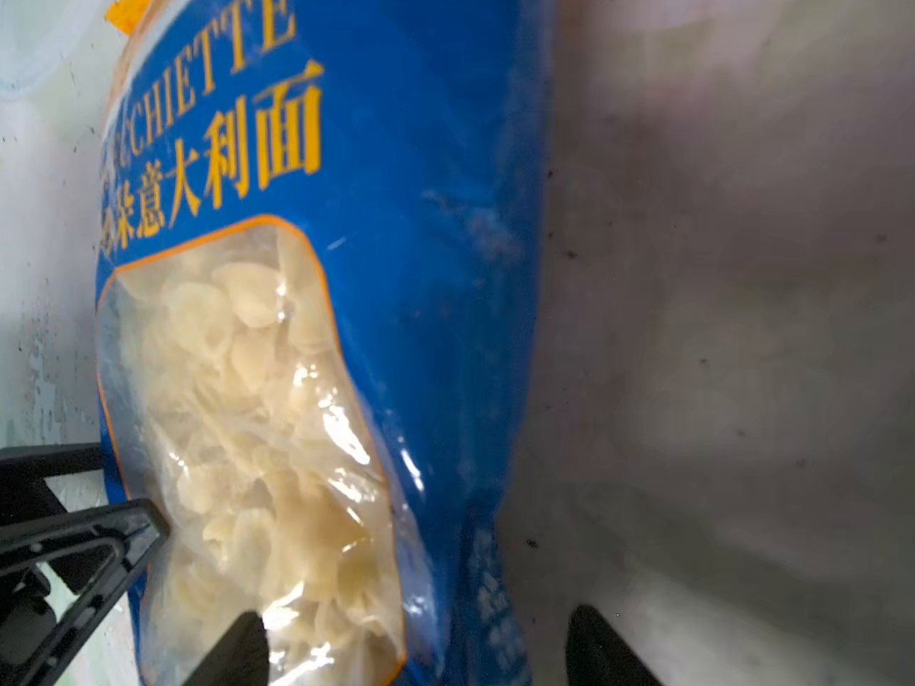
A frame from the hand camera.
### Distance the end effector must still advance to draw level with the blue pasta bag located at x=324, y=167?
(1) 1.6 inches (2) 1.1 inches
(2) 1.1 inches

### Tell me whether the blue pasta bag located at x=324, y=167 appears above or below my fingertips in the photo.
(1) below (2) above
(2) above

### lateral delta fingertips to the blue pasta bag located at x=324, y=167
0.5 inches left

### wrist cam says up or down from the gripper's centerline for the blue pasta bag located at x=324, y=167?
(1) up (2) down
(1) up

